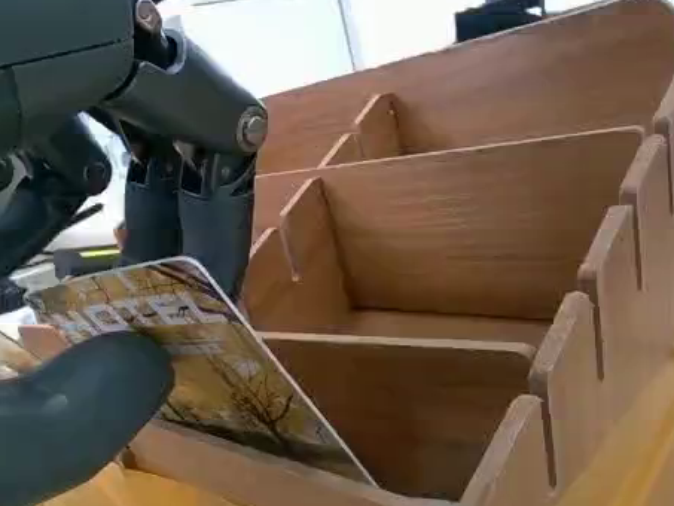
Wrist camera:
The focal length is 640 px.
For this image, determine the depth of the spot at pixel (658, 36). 20.1 cm
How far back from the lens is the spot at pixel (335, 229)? 23.2 cm
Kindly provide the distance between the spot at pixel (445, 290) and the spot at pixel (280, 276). 5.4 cm
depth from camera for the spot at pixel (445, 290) 21.8 cm
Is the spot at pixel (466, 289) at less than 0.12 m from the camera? nope
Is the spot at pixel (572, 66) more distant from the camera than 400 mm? nope
